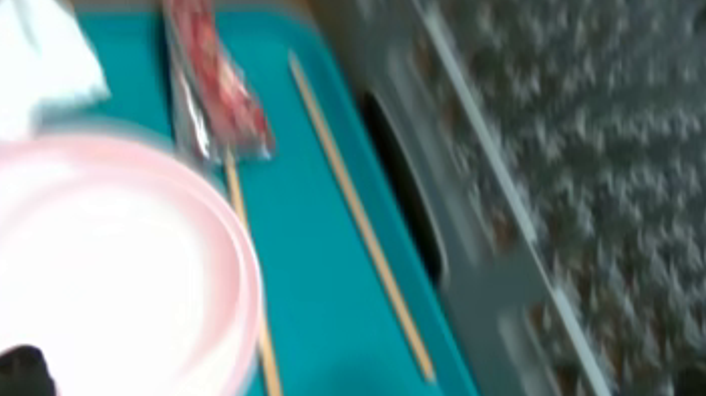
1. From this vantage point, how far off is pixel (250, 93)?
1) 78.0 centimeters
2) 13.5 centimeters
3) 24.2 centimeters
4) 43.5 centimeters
4)
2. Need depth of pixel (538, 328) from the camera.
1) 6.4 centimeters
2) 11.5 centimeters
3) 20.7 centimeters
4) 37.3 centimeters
4)
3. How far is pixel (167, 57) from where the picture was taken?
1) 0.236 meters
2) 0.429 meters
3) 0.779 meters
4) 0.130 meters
2)
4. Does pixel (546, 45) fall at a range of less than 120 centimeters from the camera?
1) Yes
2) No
1)
